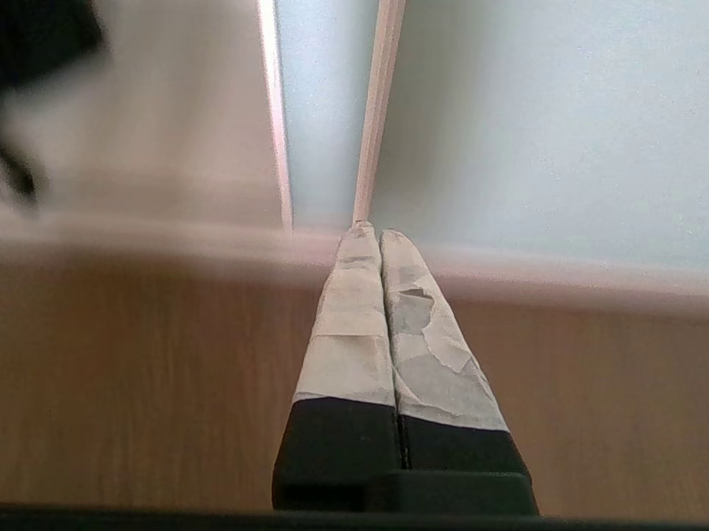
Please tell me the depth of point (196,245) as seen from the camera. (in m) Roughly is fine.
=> 0.76
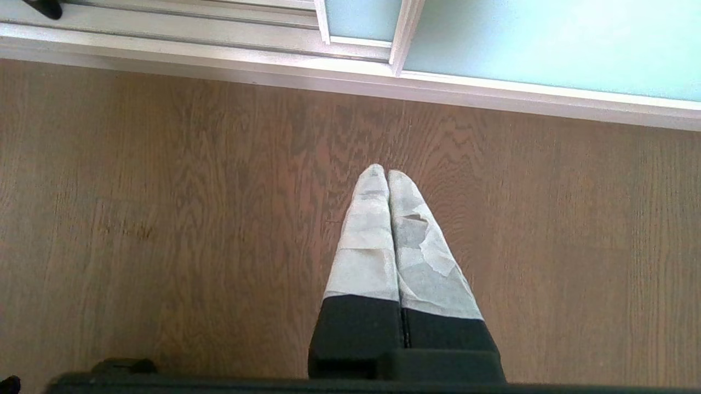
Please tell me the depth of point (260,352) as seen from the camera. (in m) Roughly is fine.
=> 0.60
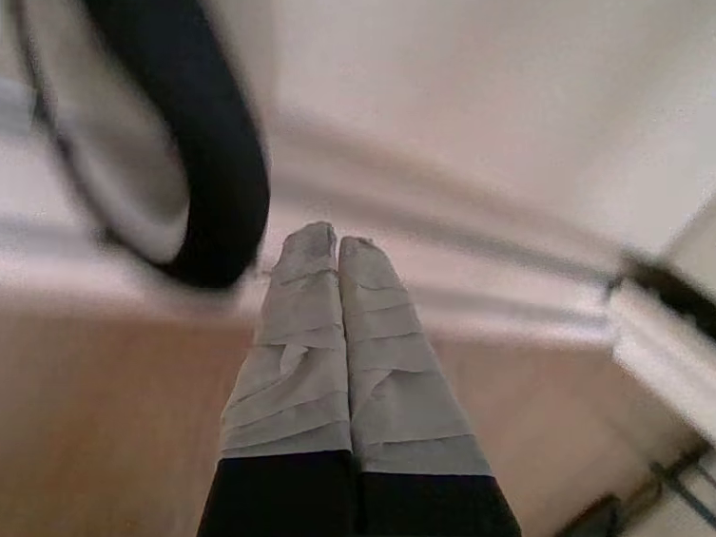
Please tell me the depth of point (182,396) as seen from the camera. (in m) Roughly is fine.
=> 0.41
